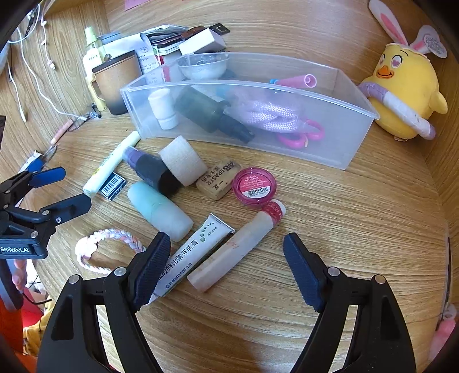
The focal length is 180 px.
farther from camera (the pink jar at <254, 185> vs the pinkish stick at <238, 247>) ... pink jar
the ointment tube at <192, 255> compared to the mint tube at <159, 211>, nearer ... ointment tube
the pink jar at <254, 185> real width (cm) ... 3.5
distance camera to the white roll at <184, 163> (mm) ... 131
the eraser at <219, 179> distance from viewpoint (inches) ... 5.8
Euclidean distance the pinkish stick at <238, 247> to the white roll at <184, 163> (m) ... 0.072
